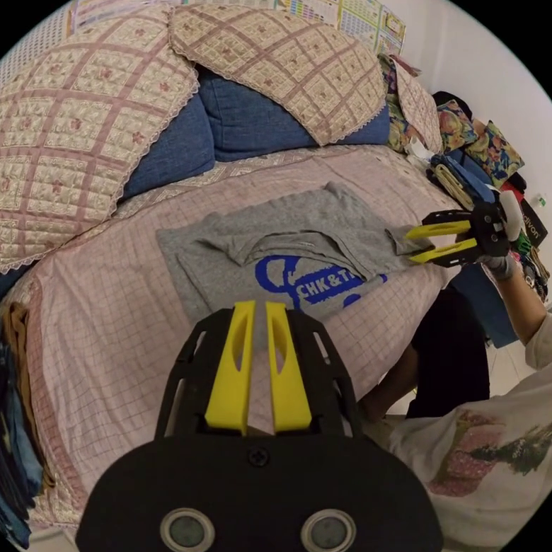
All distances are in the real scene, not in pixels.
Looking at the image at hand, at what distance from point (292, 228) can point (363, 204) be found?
0.297 metres

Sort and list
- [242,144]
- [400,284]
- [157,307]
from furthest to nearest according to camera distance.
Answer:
1. [242,144]
2. [400,284]
3. [157,307]

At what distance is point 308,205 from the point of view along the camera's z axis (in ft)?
1.822

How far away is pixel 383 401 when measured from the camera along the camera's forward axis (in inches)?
26.68

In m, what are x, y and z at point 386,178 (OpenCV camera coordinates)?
(0.500, -0.452, 0.782)

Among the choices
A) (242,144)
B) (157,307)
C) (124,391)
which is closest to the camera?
(124,391)

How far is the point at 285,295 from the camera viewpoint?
374 mm

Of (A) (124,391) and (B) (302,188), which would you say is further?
(B) (302,188)

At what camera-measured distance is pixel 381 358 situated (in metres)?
0.353

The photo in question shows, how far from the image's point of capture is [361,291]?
0.407 meters

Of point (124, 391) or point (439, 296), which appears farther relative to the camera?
point (439, 296)

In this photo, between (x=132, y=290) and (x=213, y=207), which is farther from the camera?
(x=213, y=207)

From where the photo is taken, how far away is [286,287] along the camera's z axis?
1.264 ft

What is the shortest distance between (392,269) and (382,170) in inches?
26.24

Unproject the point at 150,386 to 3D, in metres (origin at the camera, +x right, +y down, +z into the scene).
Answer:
(-0.206, 0.175, 0.250)

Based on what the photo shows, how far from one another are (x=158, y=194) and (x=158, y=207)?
0.268ft

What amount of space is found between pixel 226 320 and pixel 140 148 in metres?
0.601

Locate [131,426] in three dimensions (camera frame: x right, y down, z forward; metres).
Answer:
(-0.235, 0.237, 0.204)

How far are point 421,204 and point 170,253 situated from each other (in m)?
0.962

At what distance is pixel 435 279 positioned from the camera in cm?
49.9

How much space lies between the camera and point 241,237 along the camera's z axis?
17.67 inches

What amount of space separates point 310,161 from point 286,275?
0.591m

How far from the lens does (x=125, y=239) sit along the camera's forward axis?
41.3cm
